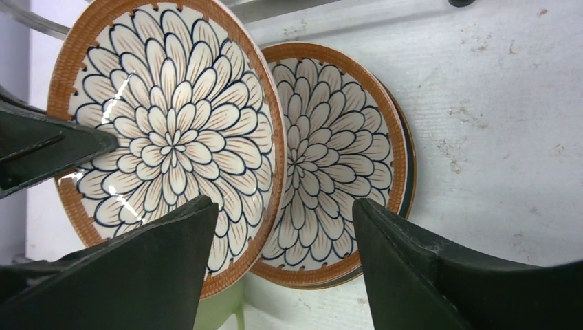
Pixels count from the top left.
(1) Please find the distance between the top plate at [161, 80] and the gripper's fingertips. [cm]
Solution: 13.5 cm
